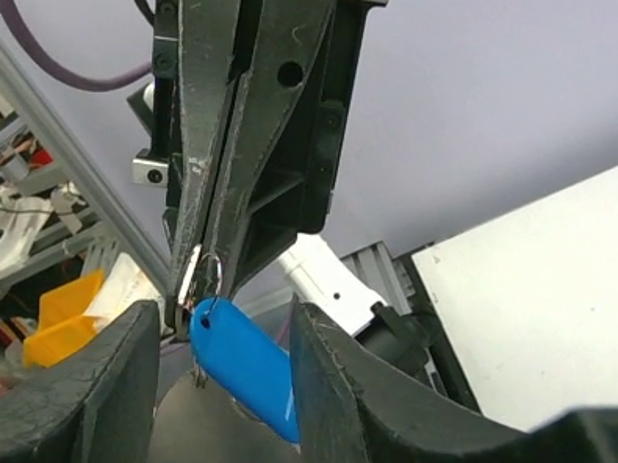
Prompt: Depth to the spot at (143, 329), please.
Response: Around 11.9 cm

Prompt: Depth to the spot at (221, 299), please.
Response: Around 16.0 cm

Prompt: Depth to the spot at (482, 205), please.
Response: Around 89.4 cm

Prompt: Depth to the spot at (396, 5), please.
Response: Around 72.0 cm

Prompt: Depth to the spot at (279, 227), please.
Response: Around 22.6 cm

